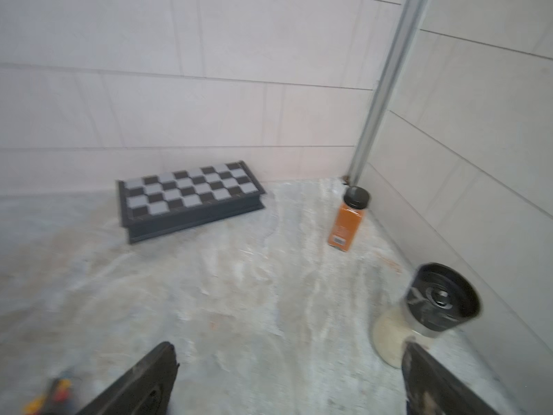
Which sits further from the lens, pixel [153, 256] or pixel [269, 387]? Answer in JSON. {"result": "pixel [153, 256]"}
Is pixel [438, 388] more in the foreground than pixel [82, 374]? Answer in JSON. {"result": true}
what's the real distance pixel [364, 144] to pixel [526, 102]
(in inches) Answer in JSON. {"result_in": 11.7}
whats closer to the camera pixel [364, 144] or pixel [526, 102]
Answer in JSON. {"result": "pixel [526, 102]"}
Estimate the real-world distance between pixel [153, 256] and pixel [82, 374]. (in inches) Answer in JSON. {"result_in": 6.3}
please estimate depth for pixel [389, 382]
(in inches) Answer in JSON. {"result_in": 10.7}
